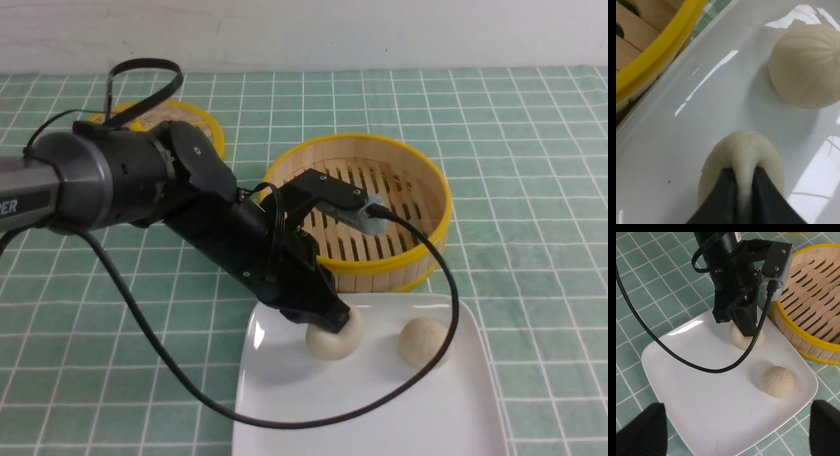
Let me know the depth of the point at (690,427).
0.462 metres

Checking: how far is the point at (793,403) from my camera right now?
0.474 metres

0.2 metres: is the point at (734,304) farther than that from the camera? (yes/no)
yes

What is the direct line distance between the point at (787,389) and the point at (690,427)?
0.169 metres

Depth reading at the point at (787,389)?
0.462 metres

